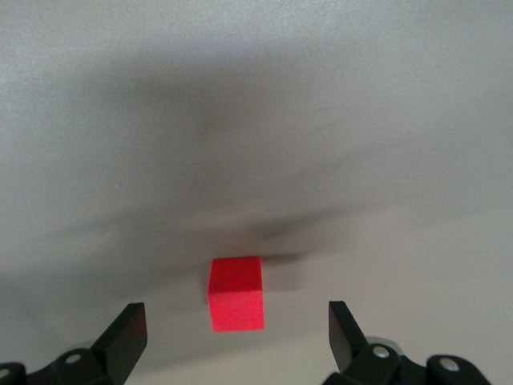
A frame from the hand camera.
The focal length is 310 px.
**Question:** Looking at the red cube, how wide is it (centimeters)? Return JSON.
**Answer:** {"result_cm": 3.4}

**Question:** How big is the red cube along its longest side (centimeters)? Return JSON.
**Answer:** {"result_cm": 4.8}

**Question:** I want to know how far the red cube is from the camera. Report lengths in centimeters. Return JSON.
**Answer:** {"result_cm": 19.4}

